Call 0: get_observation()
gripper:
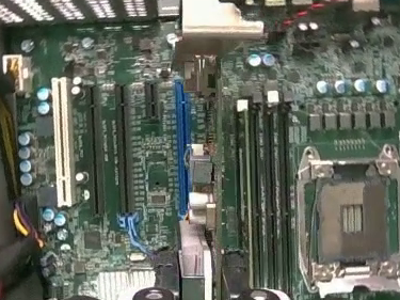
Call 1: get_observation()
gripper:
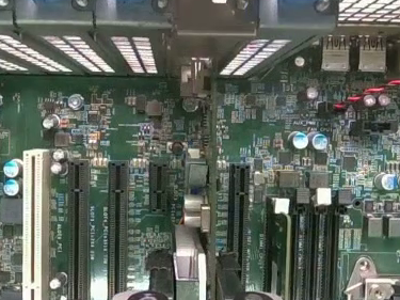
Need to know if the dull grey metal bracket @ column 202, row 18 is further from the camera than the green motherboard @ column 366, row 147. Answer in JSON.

{"estimate": false}

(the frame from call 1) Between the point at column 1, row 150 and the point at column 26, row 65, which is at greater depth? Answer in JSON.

{"estimate": "point at column 1, row 150"}

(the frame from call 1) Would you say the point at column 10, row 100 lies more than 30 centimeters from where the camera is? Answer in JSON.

{"estimate": false}

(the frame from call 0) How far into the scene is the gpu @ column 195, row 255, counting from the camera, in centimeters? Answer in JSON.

{"estimate_cm": 14.3}

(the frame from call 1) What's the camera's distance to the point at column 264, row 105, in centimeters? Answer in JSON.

{"estimate_cm": 21.9}

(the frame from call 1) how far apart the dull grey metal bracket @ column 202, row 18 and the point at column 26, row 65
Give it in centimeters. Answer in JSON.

{"estimate_cm": 10.6}

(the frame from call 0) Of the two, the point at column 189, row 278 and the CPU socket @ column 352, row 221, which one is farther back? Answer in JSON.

{"estimate": "CPU socket @ column 352, row 221"}

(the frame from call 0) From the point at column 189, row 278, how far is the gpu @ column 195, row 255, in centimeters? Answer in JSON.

{"estimate_cm": 1.1}

